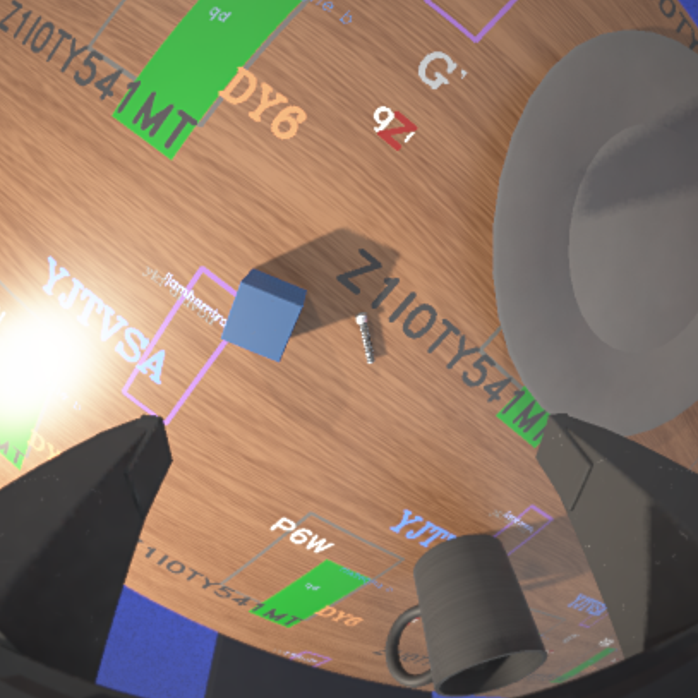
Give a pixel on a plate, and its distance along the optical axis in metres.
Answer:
(630, 232), 0.180 metres

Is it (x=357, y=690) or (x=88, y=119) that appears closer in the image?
(x=88, y=119)

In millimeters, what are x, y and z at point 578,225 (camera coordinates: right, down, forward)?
(118, -60, 178)

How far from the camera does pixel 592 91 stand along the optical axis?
0.471 feet

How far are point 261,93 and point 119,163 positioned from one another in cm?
7.7

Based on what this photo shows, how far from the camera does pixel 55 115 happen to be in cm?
14.6

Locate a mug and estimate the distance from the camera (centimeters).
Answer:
(469, 619), 19.9 centimeters

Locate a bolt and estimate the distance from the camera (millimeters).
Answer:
(366,335), 194 millimeters

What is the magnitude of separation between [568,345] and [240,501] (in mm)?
212

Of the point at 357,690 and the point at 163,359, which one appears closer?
the point at 163,359

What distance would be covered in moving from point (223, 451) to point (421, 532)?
141 millimetres

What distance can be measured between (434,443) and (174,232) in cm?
17.8

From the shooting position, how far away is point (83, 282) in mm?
181

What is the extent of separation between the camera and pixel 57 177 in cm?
15.9

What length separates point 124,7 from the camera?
5.01 inches

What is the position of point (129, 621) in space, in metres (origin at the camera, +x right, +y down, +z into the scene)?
(-1.269, 1.671, 1.820)

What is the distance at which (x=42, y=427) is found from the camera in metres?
0.216

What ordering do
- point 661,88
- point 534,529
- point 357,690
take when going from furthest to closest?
point 357,690, point 534,529, point 661,88

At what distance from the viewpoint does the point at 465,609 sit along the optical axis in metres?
0.206

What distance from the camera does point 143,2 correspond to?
0.128m

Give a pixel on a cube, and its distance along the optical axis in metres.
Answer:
[263, 314], 0.164 metres
